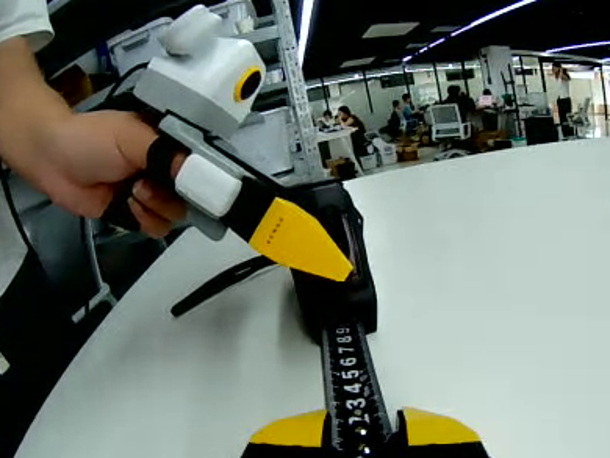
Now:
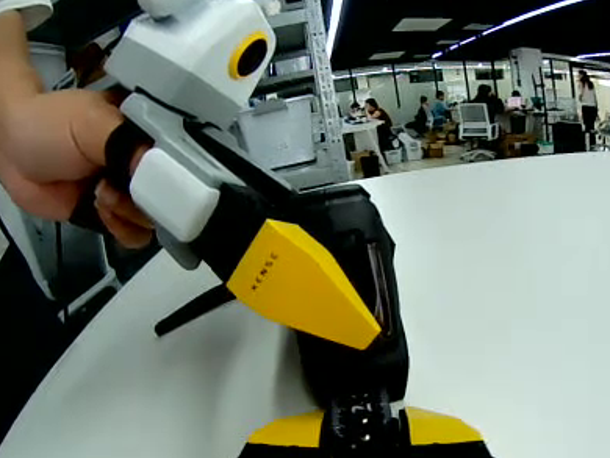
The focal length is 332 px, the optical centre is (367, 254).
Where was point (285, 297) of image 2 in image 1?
[288, 247]
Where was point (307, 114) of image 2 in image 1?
[283, 126]
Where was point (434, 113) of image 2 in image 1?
[406, 116]
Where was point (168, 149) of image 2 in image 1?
[202, 154]
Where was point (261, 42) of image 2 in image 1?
[257, 73]
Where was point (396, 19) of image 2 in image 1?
[365, 26]
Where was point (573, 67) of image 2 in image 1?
[543, 62]
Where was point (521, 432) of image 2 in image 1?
[468, 344]
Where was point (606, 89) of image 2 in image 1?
[576, 81]
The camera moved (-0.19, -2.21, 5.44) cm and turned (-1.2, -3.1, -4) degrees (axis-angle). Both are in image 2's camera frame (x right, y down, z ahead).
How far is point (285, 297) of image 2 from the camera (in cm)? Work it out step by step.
In image 1: (288, 247)
Lens distortion: small
Without the rotation = (288, 247) rotated by (1.2, 3.1, 4) degrees = (308, 235)
Shift in y = 235 - 297 = -62 px
Pixels from centre = 235 - 254 = -19 px
Depth = (focal length * move down - pixels from centre * move ahead) / shift = (332 * (-2.21) - (-19) * 5.44) / (-62) = (-733.72 - (-103.36)) / (-62) = -630.36 / (-62) = 10.2 cm
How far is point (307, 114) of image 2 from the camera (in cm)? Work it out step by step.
In image 1: (283, 126)
Lens distortion: too large to triangulate
Depth ~ 112.4 cm
